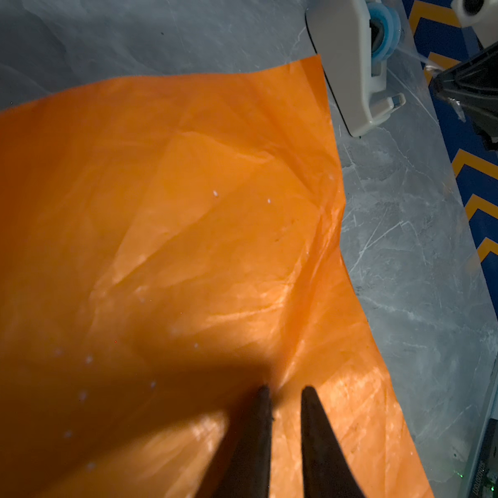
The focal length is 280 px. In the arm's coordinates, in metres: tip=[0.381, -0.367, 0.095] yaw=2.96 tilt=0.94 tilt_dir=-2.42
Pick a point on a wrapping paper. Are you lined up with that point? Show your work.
Wrapping paper: pixel (113, 237)
Spot straight below the gripper: (288, 402)
Gap right in the picture ≈ -0.057 m
Gap up in the picture ≈ 0.043 m
Picture right, in the arm's axes = (cos(yaw), sin(yaw)) = (cos(2.96), sin(2.96)) = (-0.984, 0.181)
Picture up, in the arm's axes = (-sin(yaw), cos(yaw)) = (-0.181, -0.984)
Move = gap right * picture right + gap up * picture up = -0.057 * (-0.984, 0.181) + 0.043 * (-0.181, -0.984) = (0.048, -0.053) m
Target = tip + move = (0.381, -0.367) + (0.048, -0.053) = (0.429, -0.420) m
Distance to move = sqrt(0.048^2 + (-0.053)^2) = 0.072 m
Lined up (within 0.02 m)? 0.072 >= 0.02, so no
